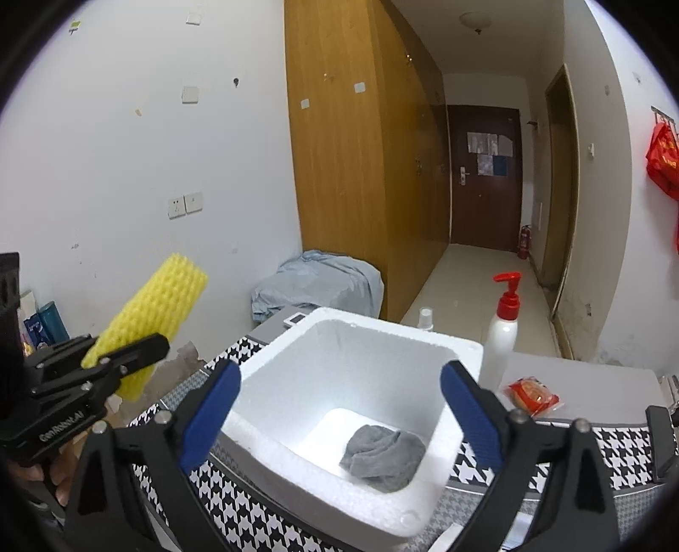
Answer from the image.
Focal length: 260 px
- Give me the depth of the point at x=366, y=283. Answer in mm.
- Maybe 1372 millimetres.
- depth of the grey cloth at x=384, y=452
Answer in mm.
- It's about 213 millimetres away.
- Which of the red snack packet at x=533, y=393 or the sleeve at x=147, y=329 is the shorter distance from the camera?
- The sleeve is in front.
